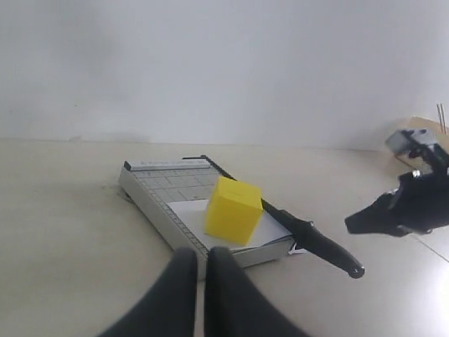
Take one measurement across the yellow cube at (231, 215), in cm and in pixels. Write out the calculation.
Physical size ≈ 8.2 cm
Endpoints: (223, 239), (244, 183)
Size in the image = √((244 - 223)² + (239 - 183)²) = 60 px
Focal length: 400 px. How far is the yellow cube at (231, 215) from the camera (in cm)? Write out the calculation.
Depth = focal length × physical size / size in the image = 400 × 8.2 / 60 = 54.7 cm
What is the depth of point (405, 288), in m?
0.653
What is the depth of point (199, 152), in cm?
85.4
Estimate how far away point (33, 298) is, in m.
0.403
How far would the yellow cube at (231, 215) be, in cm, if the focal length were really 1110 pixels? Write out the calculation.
Depth = focal length × physical size / size in the image = 1110 × 8.2 / 60 = 151.7 cm
